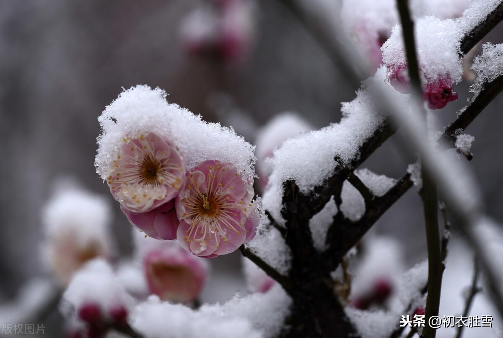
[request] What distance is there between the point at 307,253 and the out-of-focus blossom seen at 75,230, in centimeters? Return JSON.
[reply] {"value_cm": 10.7}
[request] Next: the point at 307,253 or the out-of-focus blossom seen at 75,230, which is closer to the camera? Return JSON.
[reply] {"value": "point at 307,253"}
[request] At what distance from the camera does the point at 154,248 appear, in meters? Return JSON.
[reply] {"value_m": 0.157}
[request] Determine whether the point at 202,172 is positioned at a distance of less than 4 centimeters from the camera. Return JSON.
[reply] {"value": false}
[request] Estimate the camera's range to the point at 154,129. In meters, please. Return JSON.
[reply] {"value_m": 0.102}
